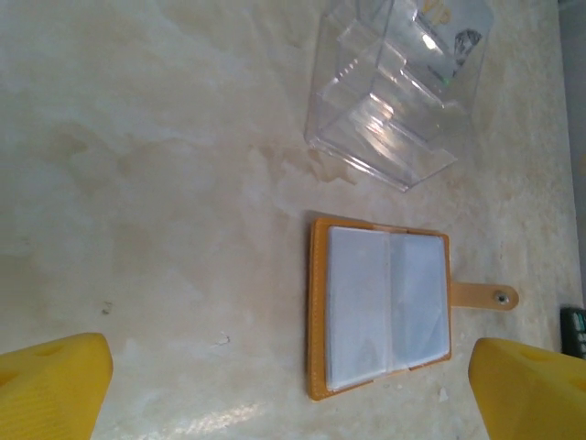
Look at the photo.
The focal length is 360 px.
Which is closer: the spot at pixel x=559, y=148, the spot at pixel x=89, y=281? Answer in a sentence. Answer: Out of the spot at pixel x=559, y=148 and the spot at pixel x=89, y=281, closest to the camera is the spot at pixel x=89, y=281.
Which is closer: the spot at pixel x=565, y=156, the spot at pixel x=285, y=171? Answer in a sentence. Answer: Out of the spot at pixel x=565, y=156 and the spot at pixel x=285, y=171, closest to the camera is the spot at pixel x=285, y=171.
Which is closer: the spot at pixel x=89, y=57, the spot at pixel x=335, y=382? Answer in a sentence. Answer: Out of the spot at pixel x=89, y=57 and the spot at pixel x=335, y=382, closest to the camera is the spot at pixel x=89, y=57.
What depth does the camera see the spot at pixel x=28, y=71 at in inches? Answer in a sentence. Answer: Along the camera's viewing axis, the spot at pixel x=28, y=71 is 5.3in out.
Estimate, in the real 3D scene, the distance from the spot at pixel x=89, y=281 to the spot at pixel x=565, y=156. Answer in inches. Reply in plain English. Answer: Straight-line distance, the spot at pixel x=89, y=281 to the spot at pixel x=565, y=156: 28.1in.
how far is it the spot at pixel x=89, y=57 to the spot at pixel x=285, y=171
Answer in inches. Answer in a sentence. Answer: The real-world distance between the spot at pixel x=89, y=57 and the spot at pixel x=285, y=171 is approximately 4.3in.
